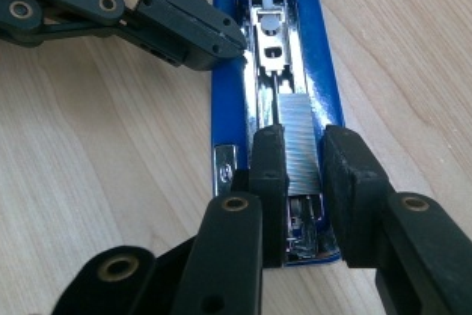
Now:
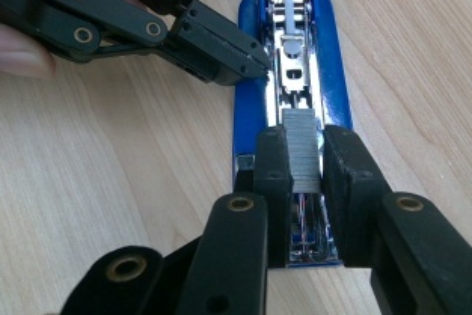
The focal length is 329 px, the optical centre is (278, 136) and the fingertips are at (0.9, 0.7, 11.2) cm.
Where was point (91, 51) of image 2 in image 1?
[31, 29]
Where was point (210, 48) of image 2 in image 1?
[176, 26]
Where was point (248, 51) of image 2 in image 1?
[220, 29]
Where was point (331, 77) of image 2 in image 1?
[315, 57]
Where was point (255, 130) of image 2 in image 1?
[235, 118]
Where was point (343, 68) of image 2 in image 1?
[329, 48]
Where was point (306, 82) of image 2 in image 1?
[287, 60]
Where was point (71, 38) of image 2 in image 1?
[6, 13]
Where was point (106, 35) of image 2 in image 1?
[55, 13]
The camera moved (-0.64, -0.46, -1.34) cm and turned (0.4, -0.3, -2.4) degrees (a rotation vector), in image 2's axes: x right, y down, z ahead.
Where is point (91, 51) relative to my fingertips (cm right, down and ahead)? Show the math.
In image 1: (31, 29)
Lens distortion: small
Without the rotation = (31, 29) rotated by (-0.4, 0.3, 2.4) degrees = (39, 22)
Disparity in x = 39 − 91 = -52 px
Pixels from centre = 39 − 278 = -239 px
Depth = (focal length × move right − pixels from centre × move ahead) / disparity = (329 × (-0.64) − (-239) × (-1.34)) / (-52) = (-210.56 − 320.26) / (-52) = -530.82 / (-52) = 10.2 cm
Right of the camera = (x − centre x) × depth / focal length = (91 − 278) × 10.2 / 329 = -5.8 cm
Down from the camera = (y − centre y) × depth / focal length = (51 − 136) × 10.2 / 329 = -2.6 cm
From the fingertips = (right, down, depth) − fingertips = (-5.8, -2.6, 10.2) − (0.9, 0.7, 11.2) = (-6.7, -3.3, -1.0) cm
Between the fingers? no
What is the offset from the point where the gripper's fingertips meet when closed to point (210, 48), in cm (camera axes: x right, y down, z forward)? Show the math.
In image 1: (176, 26)
Lens distortion: small
Without the rotation = (176, 26) rotated by (-0.4, 0.3, 2.4) degrees = (183, 25)
Disparity in x = 183 − 210 = -27 px
Pixels from centre = 183 − 278 = -95 px
Depth = (focal length × move right − pixels from centre × move ahead) / disparity = (329 × (-0.64) − (-95) × (-1.34)) / (-27) = (-210.56 − 127.3) / (-27) = -337.86 / (-27) = 12.5 cm
Right of the camera = (x − centre x) × depth / focal length = (210 − 278) × 12.5 / 329 = -2.6 cm
Down from the camera = (y − centre y) × depth / focal length = (48 − 136) × 12.5 / 329 = -3.3 cm
From the fingertips = (right, down, depth) − fingertips = (-2.6, -3.3, 12.5) − (0.9, 0.7, 11.2) = (-3.5, -4.0, 1.3) cm
Between the fingers? no
